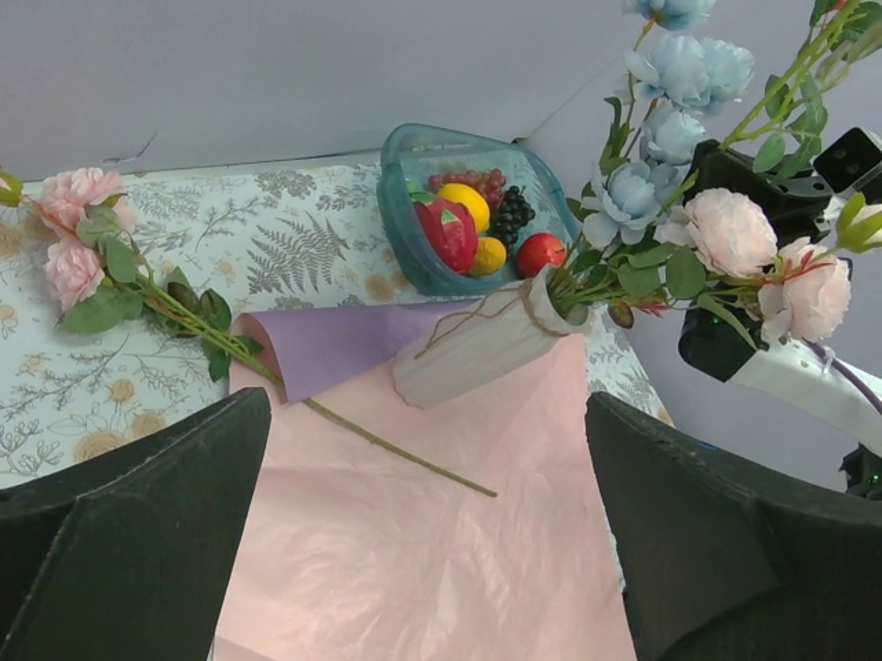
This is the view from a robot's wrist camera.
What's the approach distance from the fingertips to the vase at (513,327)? 25.2 cm
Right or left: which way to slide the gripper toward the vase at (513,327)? right
